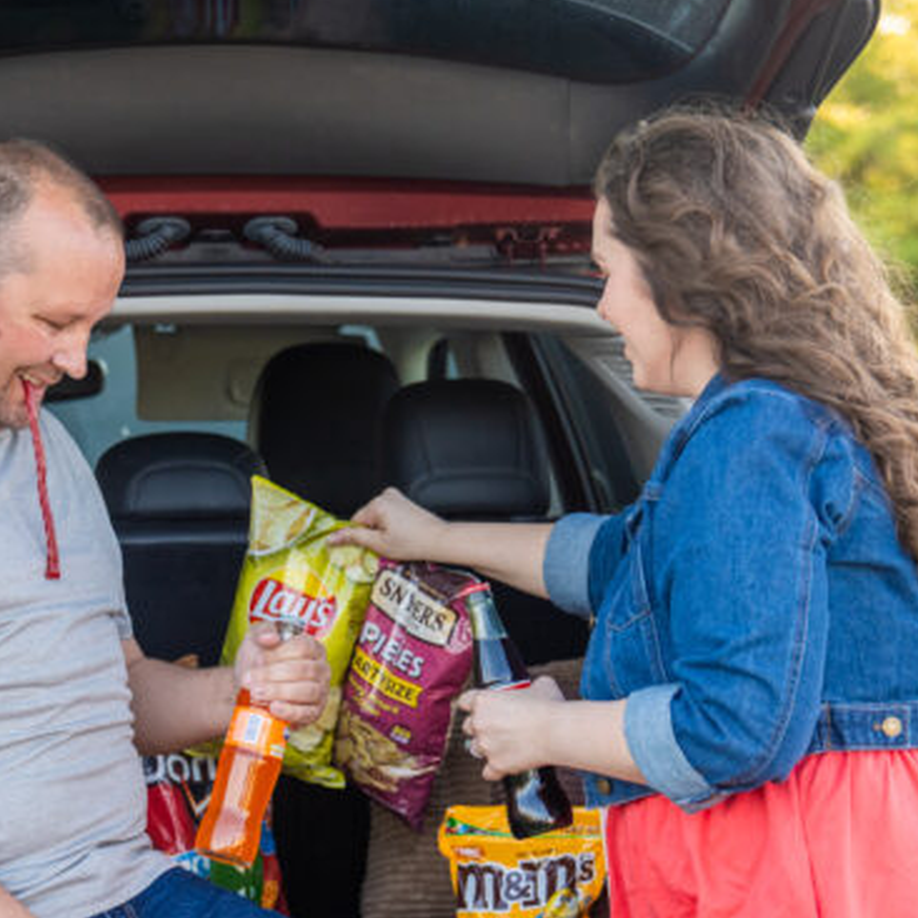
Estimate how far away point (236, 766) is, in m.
2.404
